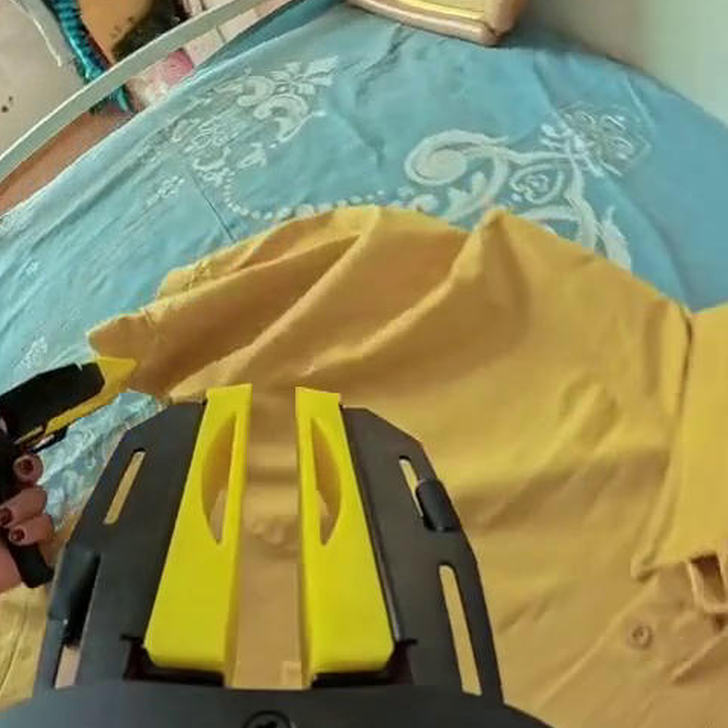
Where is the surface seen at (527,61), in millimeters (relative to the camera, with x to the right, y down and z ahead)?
(222, -376, 457)

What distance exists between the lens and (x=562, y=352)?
11.18 inches

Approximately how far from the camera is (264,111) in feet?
1.690

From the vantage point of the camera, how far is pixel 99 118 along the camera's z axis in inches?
76.38

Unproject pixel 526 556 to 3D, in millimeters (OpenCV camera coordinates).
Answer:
(100, 109, 232)

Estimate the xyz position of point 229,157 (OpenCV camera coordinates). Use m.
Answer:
(-0.155, -0.258, 0.480)

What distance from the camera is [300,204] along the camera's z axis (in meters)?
0.411

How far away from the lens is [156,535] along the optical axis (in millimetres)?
67

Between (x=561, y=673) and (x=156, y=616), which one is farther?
(x=561, y=673)

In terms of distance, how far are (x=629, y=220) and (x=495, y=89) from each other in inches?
9.20

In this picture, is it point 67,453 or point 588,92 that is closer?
point 67,453

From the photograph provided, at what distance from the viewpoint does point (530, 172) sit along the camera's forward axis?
1.231 feet

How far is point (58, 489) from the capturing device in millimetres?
305

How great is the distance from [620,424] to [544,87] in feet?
1.290

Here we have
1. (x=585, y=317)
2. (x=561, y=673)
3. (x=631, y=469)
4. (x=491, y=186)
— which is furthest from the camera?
(x=491, y=186)

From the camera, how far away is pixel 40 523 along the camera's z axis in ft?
0.718

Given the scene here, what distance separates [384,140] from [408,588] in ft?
1.500

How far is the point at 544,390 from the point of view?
0.892 ft

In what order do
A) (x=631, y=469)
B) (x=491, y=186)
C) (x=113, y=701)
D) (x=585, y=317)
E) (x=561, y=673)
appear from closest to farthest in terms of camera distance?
(x=113, y=701), (x=561, y=673), (x=631, y=469), (x=585, y=317), (x=491, y=186)

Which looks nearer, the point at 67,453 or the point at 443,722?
the point at 443,722

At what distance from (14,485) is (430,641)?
11.02 inches

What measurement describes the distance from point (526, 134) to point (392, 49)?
0.882ft

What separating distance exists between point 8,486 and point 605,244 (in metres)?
0.478
